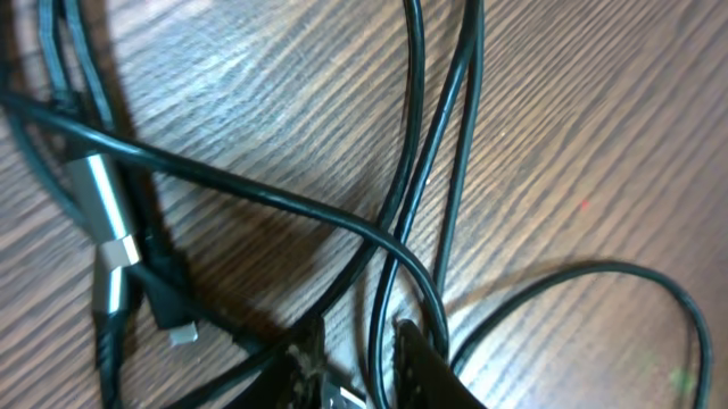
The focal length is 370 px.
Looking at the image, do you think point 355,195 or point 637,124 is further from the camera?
point 637,124

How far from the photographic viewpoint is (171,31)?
4.18 inches

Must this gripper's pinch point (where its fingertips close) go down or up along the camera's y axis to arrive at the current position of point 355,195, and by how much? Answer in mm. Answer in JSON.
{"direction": "up", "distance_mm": 37}

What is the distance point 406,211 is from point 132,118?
89 millimetres

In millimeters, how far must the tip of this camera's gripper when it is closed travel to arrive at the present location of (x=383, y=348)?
44

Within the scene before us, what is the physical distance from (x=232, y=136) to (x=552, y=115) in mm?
121

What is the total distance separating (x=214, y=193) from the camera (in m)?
0.113

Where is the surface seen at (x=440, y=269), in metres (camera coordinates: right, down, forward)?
(0.028, 0.024, 0.136)

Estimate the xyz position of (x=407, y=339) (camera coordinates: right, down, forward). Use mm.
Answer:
(10, 30, 84)

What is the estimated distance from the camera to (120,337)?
0.101 m

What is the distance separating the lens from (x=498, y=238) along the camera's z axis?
0.144 meters

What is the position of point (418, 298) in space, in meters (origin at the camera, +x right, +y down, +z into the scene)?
(0.019, 0.034, 0.136)

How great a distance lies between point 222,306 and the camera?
11.7 centimetres

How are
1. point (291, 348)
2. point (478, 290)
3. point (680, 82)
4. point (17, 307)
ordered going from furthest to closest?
point (680, 82)
point (478, 290)
point (17, 307)
point (291, 348)

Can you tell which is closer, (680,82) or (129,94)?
(129,94)

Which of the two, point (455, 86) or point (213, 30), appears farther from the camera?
point (455, 86)

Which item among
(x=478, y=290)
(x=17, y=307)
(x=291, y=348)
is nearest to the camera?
(x=291, y=348)

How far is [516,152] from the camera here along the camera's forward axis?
5.64 inches

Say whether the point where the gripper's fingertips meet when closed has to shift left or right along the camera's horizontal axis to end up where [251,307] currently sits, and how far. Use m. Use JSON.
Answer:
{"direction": "left", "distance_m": 0.036}

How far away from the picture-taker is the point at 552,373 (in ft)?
0.517

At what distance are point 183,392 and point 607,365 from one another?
176 millimetres

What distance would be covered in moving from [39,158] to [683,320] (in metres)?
0.266

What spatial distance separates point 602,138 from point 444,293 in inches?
3.75

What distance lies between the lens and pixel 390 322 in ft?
0.440

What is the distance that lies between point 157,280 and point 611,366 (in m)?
0.190

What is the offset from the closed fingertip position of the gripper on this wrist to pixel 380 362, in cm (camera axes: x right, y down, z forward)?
(0.6, 2.2, 3.6)

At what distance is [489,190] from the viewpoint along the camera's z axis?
0.463 ft
